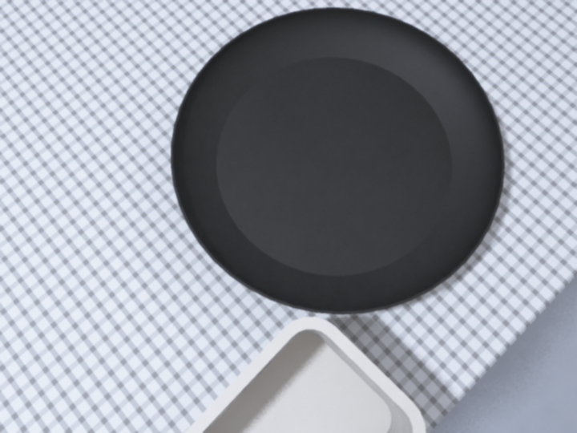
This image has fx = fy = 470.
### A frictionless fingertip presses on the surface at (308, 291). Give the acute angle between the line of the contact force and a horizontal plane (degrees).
58 deg

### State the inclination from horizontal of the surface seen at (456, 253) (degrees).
46 deg

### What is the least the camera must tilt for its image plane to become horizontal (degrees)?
17 deg

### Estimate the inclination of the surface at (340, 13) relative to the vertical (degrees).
20 deg

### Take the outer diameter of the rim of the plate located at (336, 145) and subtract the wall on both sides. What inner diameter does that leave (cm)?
20.8 cm

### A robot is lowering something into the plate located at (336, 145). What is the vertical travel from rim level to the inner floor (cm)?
2.1 cm

